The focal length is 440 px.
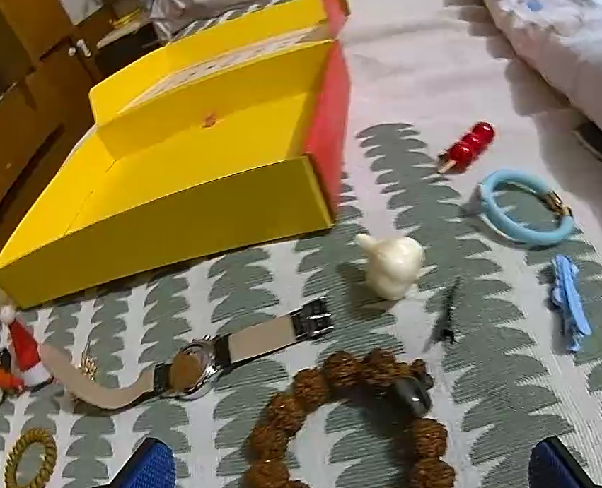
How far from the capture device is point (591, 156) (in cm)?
28.2

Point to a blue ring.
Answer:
(528, 210)

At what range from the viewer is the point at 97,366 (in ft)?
0.97

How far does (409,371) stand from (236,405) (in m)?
0.10

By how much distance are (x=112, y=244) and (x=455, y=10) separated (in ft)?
1.64

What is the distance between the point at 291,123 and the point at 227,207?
6.70 inches

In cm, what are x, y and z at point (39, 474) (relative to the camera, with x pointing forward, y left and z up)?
(23.2, 18.7, -14.6)

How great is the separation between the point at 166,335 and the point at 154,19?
110.2cm

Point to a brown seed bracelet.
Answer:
(351, 450)

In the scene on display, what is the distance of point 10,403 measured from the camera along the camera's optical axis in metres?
0.30

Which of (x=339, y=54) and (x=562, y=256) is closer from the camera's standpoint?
(x=562, y=256)

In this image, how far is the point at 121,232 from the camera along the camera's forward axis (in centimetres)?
29.4

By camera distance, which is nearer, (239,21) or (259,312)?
(259,312)

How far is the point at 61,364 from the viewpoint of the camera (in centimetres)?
24.2

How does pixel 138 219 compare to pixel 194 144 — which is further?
pixel 194 144

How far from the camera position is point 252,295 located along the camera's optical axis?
268mm

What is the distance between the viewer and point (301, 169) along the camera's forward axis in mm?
247

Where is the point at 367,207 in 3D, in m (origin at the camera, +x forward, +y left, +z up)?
(0.283, -0.043, 0.024)

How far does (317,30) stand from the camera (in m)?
0.55
